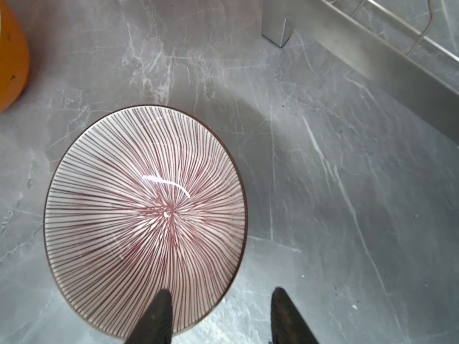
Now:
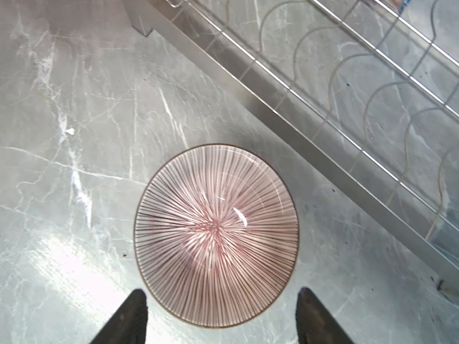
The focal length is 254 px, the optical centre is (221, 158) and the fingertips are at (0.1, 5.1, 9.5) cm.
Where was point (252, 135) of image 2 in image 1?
[446, 182]
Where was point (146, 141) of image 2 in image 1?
[289, 189]
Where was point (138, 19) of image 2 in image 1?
[282, 24]
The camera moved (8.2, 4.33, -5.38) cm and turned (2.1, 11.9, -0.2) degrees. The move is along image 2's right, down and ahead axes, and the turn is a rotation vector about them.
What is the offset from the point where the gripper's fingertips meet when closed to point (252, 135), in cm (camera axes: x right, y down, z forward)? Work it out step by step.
In image 1: (446, 182)
Lens distortion: small
Corrected for the turn = (446, 182) rotated by (-2.1, -11.9, 0.2) degrees = (366, 188)
Shift in x = 366 − 252 = 114 px
Pixels from centre = 366 − 221 = 145 px
Depth = (focal length × move right − pixels from centre × move ahead) ÷ shift = (254 × 8.2 − 145 × (-5.38)) ÷ 114 = (2082.8 − (-780.1)) ÷ 114 = 2862.9 ÷ 114 = 25.1 cm
Right of the camera ≈ 3.0 cm
Down from the camera ≈ -2.1 cm
Offset = (right, down, depth) − fingertips = (3.0, -2.1, 25.1) − (0.1, 5.1, 9.5) = (2.9, -7.2, 15.6) cm
Between the fingers? no
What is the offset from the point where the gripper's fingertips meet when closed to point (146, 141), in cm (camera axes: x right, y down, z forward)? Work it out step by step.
In image 1: (289, 189)
Lens distortion: small
Corrected for the turn = (289, 189) rotated by (-2.1, -11.9, 0.2) degrees = (235, 197)
Shift in x = 235 − 146 = 89 px
Pixels from centre = 235 − 221 = 14 px
Depth = (focal length × move right − pixels from centre × move ahead) ÷ shift = (254 × 8.2 − 14 × (-5.38)) ÷ 89 = (2082.8 − (-75.32)) ÷ 89 = 2158.12 ÷ 89 = 24.2 cm
Right of the camera = (x − centre x) × depth ÷ focal length = (146 − 221) × 24.2 ÷ 254 = -7.1 cm
Down from the camera = (y − centre y) × depth ÷ focal length = (141 − 158) × 24.2 ÷ 254 = -1.6 cm
Offset = (right, down, depth) − fingertips = (-7.1, -1.6, 24.2) − (0.1, 5.1, 9.5) = (-7.2, -6.7, 14.7) cm
Between the fingers? no
